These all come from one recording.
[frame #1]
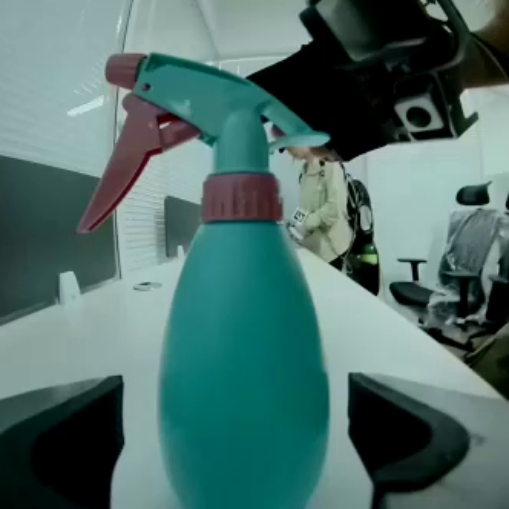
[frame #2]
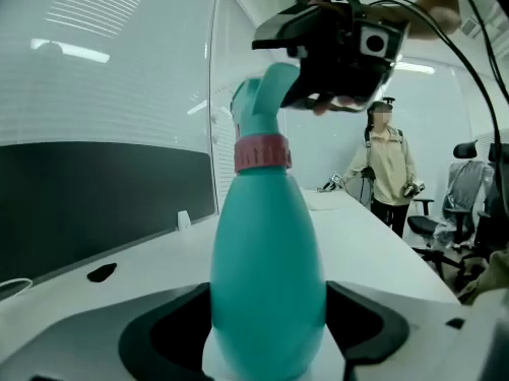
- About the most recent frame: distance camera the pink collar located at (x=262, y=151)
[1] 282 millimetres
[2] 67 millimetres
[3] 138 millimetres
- 2
